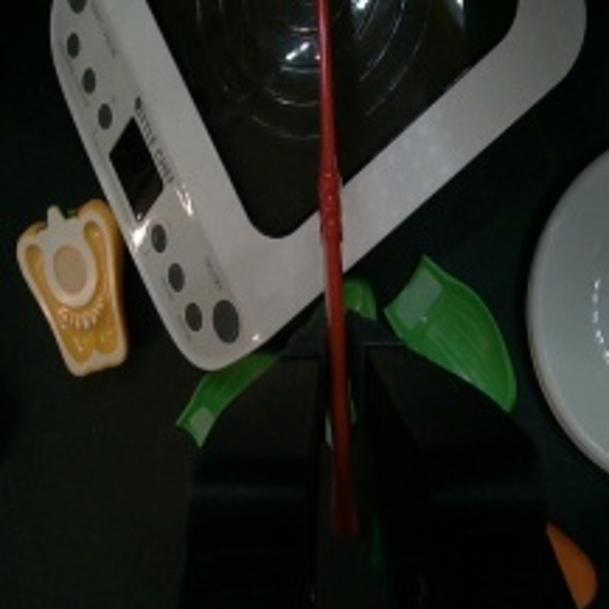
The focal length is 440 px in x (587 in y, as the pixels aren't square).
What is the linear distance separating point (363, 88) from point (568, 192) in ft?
0.28

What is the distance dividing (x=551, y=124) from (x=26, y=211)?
0.26 metres

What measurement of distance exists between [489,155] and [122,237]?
0.556 feet

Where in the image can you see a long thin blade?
(329, 178)

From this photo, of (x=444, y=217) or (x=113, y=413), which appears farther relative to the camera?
(x=113, y=413)

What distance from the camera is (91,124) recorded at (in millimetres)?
204

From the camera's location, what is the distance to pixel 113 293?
8.24 inches

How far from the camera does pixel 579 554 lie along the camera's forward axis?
164mm

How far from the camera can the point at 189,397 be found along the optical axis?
21.9 cm

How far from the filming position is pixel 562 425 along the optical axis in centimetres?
17.3

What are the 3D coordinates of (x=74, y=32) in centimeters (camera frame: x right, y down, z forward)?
(-10.7, -9.5, 20.3)

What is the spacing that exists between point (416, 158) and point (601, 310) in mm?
87

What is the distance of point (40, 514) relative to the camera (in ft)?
0.79

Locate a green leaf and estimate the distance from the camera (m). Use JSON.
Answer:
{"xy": [439, 324], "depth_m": 0.183}

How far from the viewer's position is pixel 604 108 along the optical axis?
17.4 cm

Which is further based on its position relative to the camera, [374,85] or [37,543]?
[37,543]

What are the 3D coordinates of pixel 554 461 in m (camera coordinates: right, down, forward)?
(0.104, 0.049, 0.181)

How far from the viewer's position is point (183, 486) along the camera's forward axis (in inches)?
8.67

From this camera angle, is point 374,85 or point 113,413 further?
point 113,413
